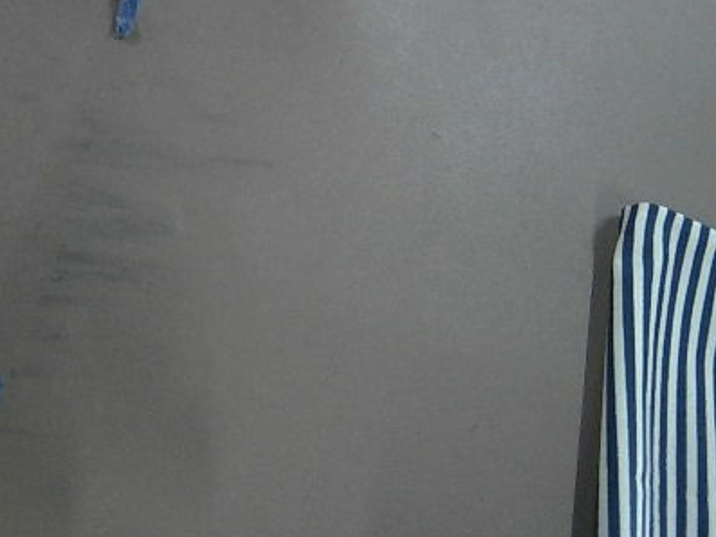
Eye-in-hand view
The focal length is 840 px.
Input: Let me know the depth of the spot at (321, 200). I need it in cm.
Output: roughly 25.0 centimetres
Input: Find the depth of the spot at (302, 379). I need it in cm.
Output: roughly 23.4 centimetres
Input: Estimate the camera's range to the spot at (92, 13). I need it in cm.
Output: roughly 23.7 centimetres
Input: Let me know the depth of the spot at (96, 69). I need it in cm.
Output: roughly 23.3 centimetres
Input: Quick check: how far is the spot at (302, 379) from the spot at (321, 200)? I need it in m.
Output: roughly 0.054 metres
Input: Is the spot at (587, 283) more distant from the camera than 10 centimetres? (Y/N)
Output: Y
